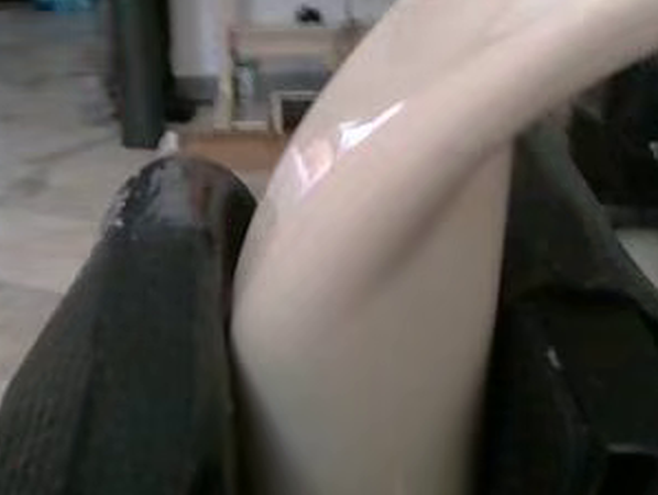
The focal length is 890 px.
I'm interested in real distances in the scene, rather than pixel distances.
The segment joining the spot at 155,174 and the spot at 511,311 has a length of 36mm.
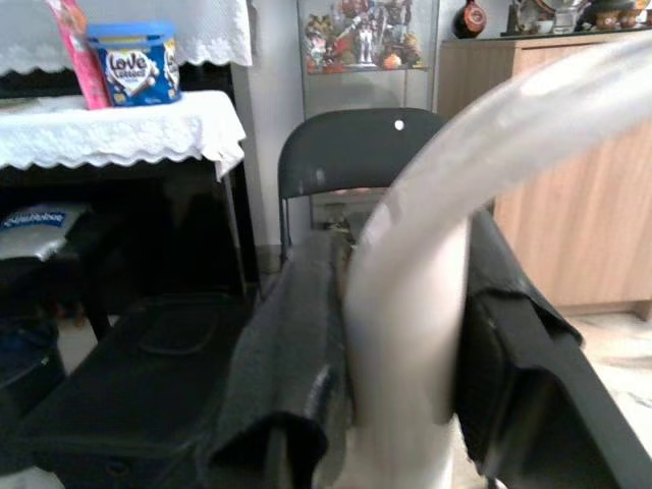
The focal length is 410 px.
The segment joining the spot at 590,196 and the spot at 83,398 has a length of 1429mm.
